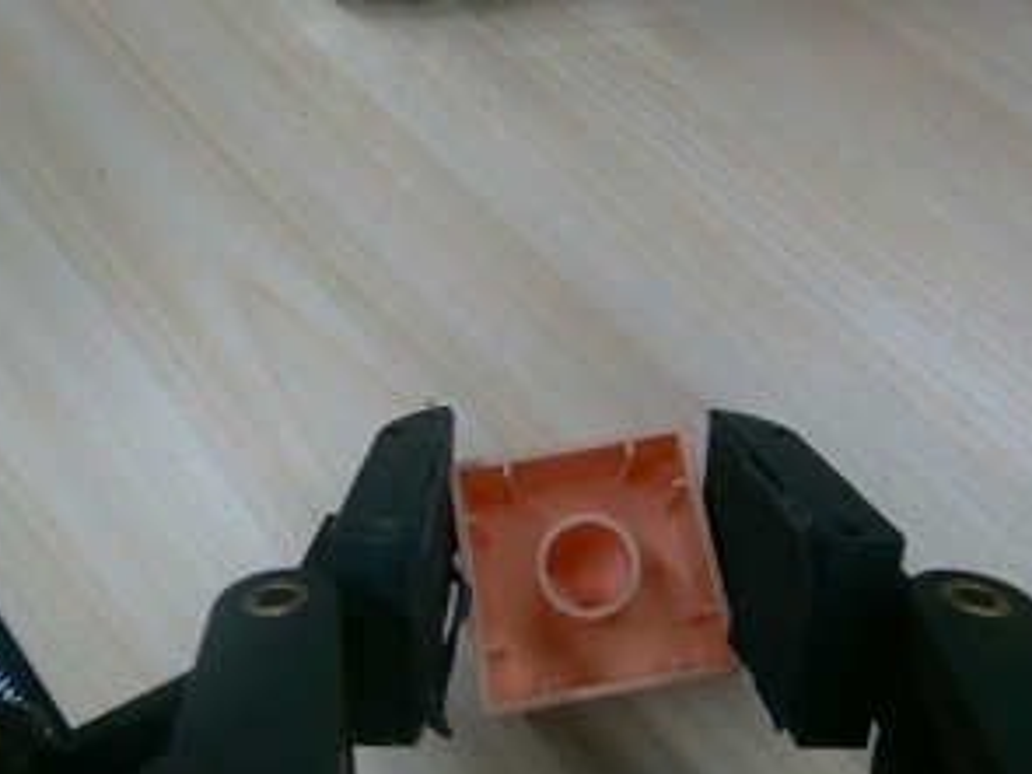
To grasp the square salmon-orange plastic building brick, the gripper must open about 29 millimeters.
